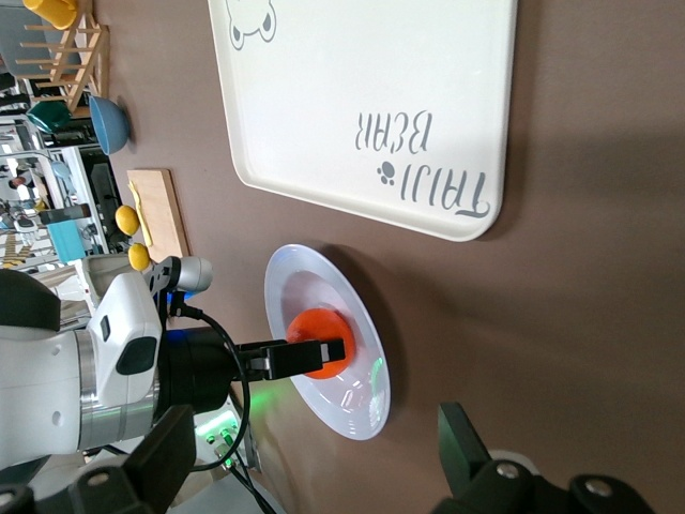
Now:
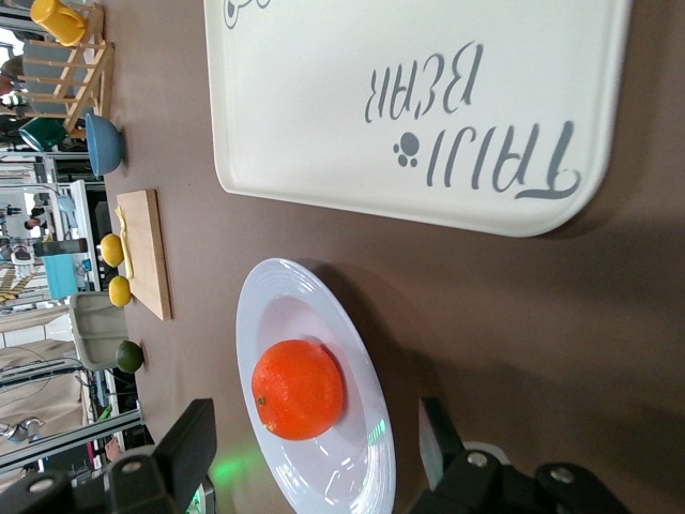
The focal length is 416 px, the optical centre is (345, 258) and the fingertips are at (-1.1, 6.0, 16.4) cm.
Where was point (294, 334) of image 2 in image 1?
[311, 297]
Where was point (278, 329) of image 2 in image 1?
[299, 295]
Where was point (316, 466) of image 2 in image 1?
[334, 388]
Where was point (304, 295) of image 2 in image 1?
[319, 272]
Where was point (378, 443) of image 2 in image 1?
[377, 370]
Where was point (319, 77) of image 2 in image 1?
[318, 108]
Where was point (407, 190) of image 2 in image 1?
[388, 200]
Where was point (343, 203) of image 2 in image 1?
[342, 206]
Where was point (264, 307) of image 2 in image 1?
[287, 280]
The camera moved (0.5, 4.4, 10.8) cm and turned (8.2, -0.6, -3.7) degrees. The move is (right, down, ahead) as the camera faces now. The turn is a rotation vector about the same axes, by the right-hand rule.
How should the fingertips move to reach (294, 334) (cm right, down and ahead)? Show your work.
Same point in image 1: (311, 297)
Lens distortion: small
Without the rotation = (311, 297) rotated by (-8.2, 0.6, 3.7) degrees = (310, 356)
Shift in y = 356 - 334 = 22 px
Pixels from centre = 356 - 258 = 98 px
Depth = (focal length * move down - pixels from centre * move ahead) / shift = (416 * 4.4 - 98 * 10.8) / 22 = (1830.4 - 1058.4) / 22 = 772 / 22 = 35.1 cm
Right of the camera = (x - centre x) * depth / focal length = (294 - 345) * 35.1 / 416 = -4.3 cm
Down from the camera = (y - centre y) * depth / focal length = (334 - 258) * 35.1 / 416 = 6.4 cm
From the fingertips = (right, down, depth) - fingertips = (-4.3, 6.4, 35.1) - (-1.1, 6.0, 16.4) = (-3.2, 0.4, 18.7) cm
Between the fingers? no
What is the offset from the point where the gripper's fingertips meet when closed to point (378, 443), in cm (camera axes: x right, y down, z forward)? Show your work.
Same point in image 1: (377, 370)
Lens distortion: small
Without the rotation = (377, 370) rotated by (-8.2, 0.6, 3.7) degrees = (373, 439)
Shift in x = 373 - 378 = -5 px, too small to triangulate
Depth ~ 25.2 cm
Right of the camera = (x - centre x) * depth / focal length = (378 - 345) * 25.2 / 416 = 2.0 cm
Down from the camera = (y - centre y) * depth / focal length = (443 - 258) * 25.2 / 416 = 11.2 cm
From the fingertips = (right, down, depth) - fingertips = (2.0, 11.2, 25.2) - (-1.1, 6.0, 16.4) = (3.1, 5.2, 8.8) cm
Between the fingers? no
